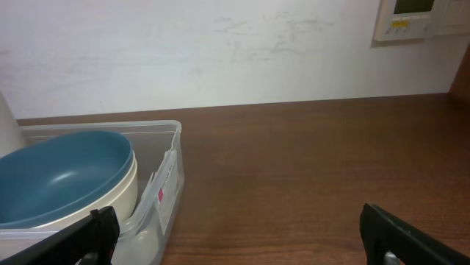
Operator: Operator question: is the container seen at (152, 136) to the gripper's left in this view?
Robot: yes
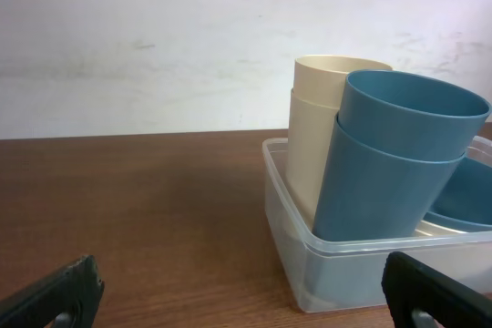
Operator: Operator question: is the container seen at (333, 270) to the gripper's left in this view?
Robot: no
